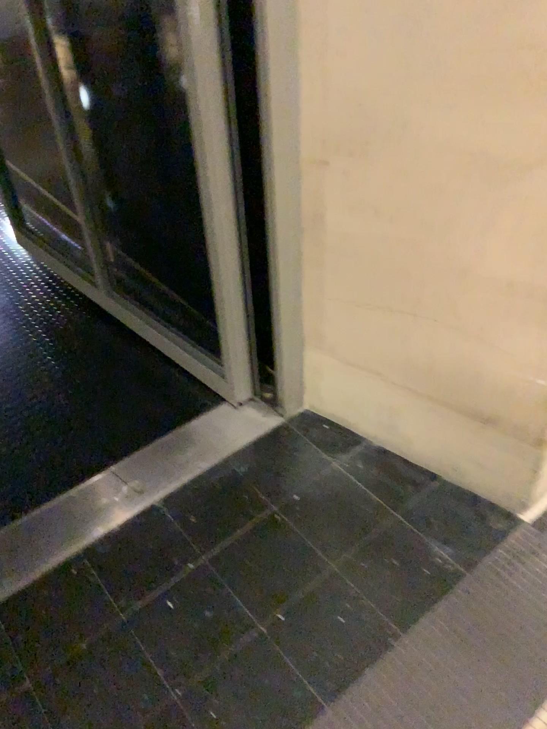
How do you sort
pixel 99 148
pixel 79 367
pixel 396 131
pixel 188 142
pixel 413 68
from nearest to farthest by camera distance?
pixel 413 68, pixel 396 131, pixel 188 142, pixel 99 148, pixel 79 367

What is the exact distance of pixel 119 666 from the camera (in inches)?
45.4

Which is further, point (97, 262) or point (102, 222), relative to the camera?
point (97, 262)

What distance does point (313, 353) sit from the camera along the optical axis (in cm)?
150

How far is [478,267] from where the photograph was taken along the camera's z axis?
1.10 metres

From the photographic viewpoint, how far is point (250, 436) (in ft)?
5.27

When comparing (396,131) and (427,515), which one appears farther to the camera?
(427,515)

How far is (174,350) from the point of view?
1813 mm

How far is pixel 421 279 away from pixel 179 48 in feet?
2.18

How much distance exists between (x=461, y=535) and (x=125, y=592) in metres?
0.74

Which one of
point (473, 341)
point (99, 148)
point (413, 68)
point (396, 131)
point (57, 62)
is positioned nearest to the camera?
point (413, 68)

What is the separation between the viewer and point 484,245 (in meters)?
1.06

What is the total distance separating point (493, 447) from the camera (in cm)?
131

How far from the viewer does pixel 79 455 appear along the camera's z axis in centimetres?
159

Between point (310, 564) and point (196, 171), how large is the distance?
0.88 m

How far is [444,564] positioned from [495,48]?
38.4 inches

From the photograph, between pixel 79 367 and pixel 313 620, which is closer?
pixel 313 620

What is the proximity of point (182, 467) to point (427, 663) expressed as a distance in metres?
0.72

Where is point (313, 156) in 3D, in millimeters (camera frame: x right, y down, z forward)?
(80, -391, 1181)

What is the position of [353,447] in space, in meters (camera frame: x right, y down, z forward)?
(0.21, 0.23, 1.55)

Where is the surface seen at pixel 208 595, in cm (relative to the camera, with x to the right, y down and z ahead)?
(-13, 50, 126)

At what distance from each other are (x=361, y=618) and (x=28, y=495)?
2.80 ft

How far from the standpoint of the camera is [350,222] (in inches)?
48.3
